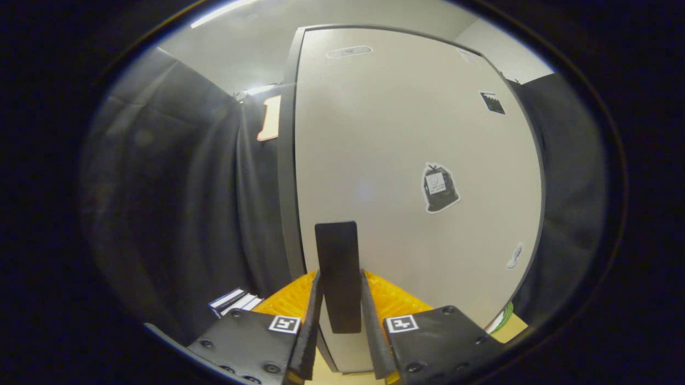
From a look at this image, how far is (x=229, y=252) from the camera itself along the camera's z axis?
68.4 centimetres

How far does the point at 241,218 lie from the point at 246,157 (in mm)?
340

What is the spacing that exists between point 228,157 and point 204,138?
0.183 meters

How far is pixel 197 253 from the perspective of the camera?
537 millimetres

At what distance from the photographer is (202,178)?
0.617m

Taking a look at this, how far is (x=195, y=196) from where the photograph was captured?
1.911ft

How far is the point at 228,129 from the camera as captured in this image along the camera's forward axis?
0.741 m

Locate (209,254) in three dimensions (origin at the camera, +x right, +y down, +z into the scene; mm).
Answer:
(-597, 306, 587)

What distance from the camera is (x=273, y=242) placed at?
0.716 metres

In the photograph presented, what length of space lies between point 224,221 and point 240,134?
51.8cm

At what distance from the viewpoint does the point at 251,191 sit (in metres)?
0.747

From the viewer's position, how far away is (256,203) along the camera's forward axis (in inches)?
29.14

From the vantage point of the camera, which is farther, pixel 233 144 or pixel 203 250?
pixel 233 144

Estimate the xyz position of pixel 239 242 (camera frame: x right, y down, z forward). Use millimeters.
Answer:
(-513, 279, 749)

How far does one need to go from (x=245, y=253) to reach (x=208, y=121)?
2.465ft

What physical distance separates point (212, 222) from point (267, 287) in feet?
1.418

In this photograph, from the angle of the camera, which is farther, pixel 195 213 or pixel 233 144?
pixel 233 144

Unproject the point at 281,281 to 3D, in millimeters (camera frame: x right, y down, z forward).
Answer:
(-283, 464, 691)

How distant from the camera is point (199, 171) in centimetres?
60.1

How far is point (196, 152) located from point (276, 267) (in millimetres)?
700
